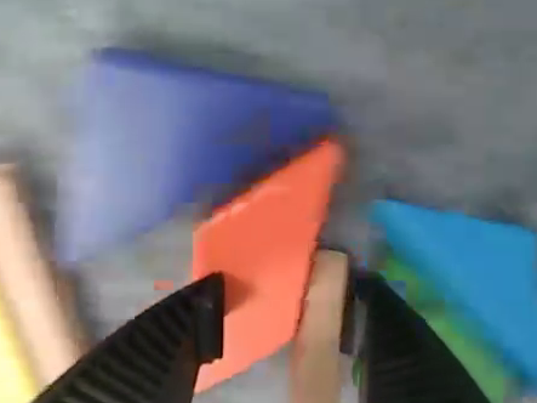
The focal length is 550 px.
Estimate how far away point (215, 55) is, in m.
0.10
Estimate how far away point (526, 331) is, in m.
0.11
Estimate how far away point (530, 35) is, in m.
0.10
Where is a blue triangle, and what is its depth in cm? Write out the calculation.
Pixel: (484, 264)
Edge pixels: (452, 305), (528, 229)
Span in the image = √((528 - 452)² + (305 - 229)²) = 107 px
True span ≈ 2.2 cm
Depth = focal length × true span / span in the image = 550 × 2.2 / 107 = 11.3 cm
